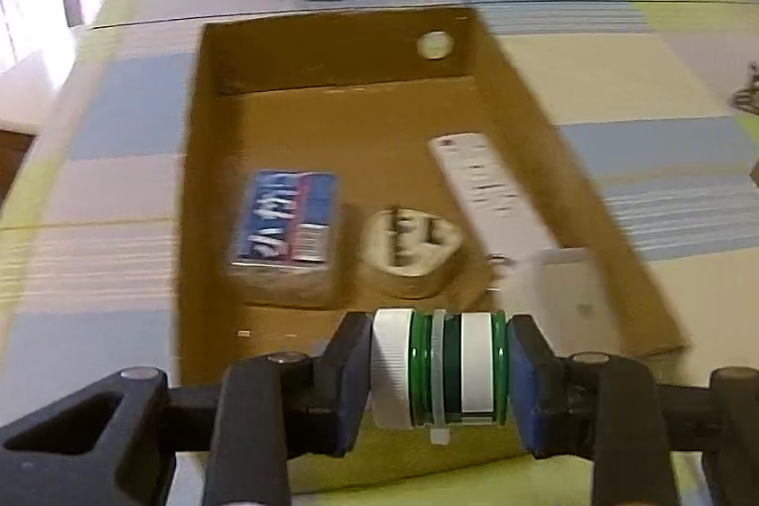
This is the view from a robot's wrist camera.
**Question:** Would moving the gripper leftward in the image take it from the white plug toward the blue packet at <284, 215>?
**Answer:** Yes

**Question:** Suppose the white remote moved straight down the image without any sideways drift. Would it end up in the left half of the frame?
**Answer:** No

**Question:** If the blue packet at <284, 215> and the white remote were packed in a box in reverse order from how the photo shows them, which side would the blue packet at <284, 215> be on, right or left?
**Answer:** Right

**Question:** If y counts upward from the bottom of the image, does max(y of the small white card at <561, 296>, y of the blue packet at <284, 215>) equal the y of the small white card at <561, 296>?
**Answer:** No

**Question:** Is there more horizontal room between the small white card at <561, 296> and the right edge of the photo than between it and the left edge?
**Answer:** No

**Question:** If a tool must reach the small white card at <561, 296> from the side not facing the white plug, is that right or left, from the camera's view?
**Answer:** Right

